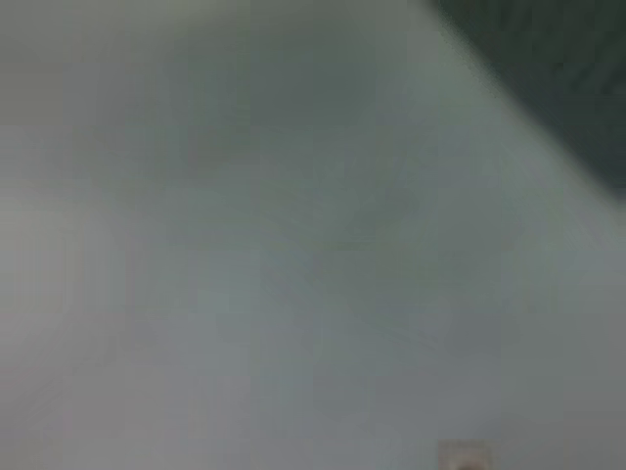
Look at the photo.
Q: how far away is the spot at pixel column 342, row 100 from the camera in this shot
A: 0.281 m
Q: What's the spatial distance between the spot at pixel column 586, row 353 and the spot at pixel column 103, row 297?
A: 0.209 m
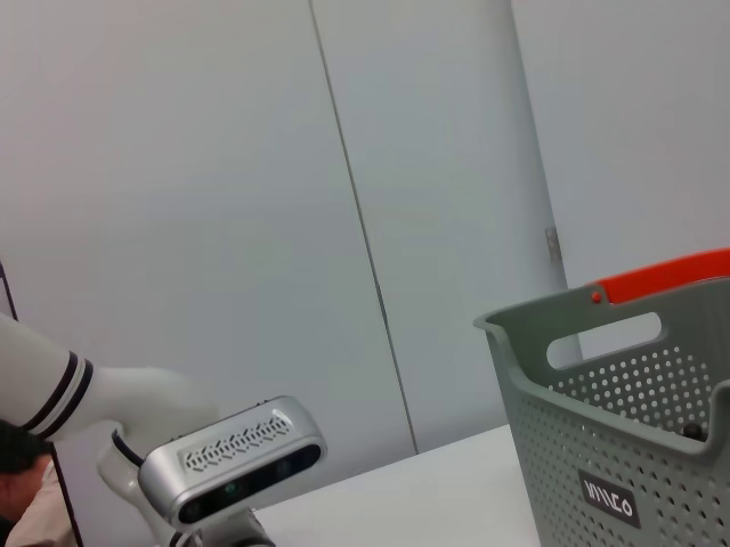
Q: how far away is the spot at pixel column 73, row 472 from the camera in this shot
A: 0.775 m
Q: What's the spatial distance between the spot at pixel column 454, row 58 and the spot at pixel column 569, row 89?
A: 0.153 m
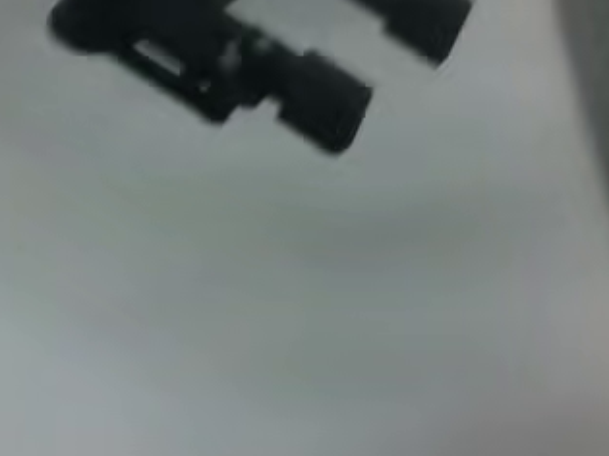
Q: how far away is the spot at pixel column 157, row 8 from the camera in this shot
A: 0.292 m
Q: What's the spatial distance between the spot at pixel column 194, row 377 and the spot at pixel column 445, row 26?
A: 0.146 m
